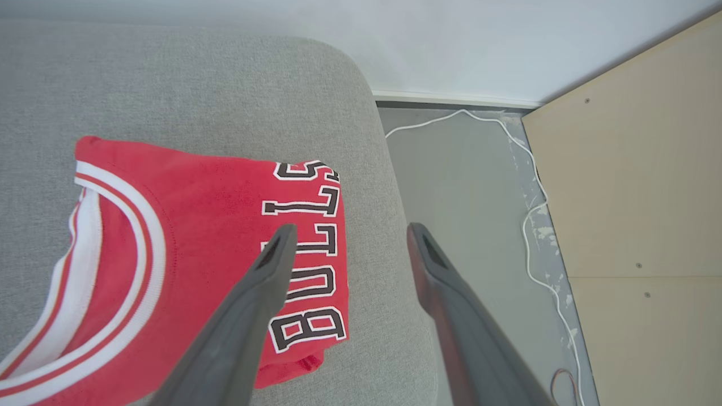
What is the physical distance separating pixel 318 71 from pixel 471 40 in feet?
1.025

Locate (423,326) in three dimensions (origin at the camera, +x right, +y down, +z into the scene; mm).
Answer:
(70, 140, 316)

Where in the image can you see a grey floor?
[463,186]

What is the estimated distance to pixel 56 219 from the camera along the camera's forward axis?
20.8 cm

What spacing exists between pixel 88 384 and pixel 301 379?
157mm

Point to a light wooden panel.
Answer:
(633, 169)

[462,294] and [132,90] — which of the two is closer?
[462,294]

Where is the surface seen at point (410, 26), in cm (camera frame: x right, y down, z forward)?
(7.8, -28.3, 44.1)

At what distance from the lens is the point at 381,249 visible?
32.4 cm

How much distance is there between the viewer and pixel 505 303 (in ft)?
2.369

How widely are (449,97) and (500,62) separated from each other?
0.421 ft

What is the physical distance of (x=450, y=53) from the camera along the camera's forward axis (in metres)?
0.520

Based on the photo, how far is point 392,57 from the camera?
506 millimetres

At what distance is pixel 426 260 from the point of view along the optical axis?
8.5cm

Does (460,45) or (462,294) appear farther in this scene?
(460,45)

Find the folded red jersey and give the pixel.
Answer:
(196, 225)

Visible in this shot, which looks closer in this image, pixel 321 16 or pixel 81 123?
pixel 81 123

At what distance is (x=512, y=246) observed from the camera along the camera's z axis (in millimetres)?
764

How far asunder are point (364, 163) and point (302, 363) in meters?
0.223

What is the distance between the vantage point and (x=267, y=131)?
304 mm

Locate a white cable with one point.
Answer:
(525, 234)
